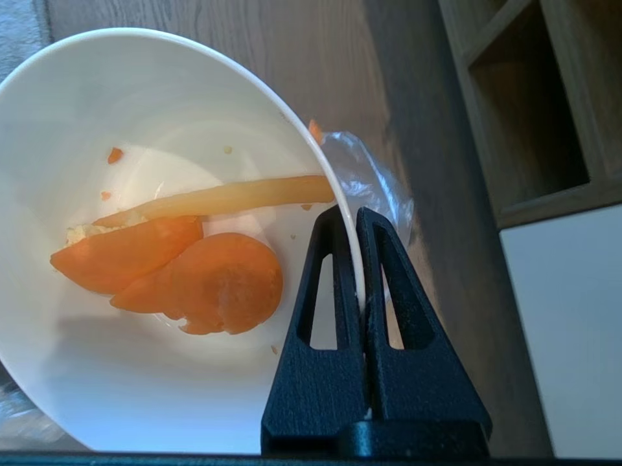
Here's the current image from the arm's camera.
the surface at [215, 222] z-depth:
14.4 cm.
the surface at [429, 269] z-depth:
57.5 cm.
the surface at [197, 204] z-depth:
13.5 cm.
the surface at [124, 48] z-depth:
10.4 cm.
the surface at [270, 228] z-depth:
14.4 cm.
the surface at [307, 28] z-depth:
61.5 cm.
